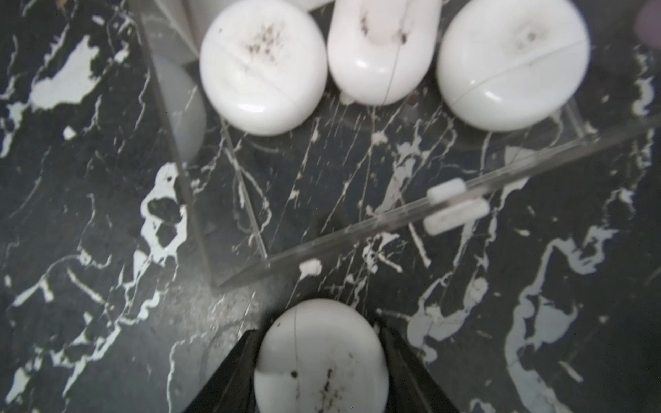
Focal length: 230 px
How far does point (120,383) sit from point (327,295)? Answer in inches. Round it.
That's roughly 4 in.

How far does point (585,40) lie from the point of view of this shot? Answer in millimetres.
Its depth is about 82 mm.

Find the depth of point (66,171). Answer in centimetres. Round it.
It's about 11 cm away.

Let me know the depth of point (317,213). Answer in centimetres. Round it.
About 10 cm.

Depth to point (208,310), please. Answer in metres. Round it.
Roughly 0.10 m from the viewpoint.

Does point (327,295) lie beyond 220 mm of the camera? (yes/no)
no

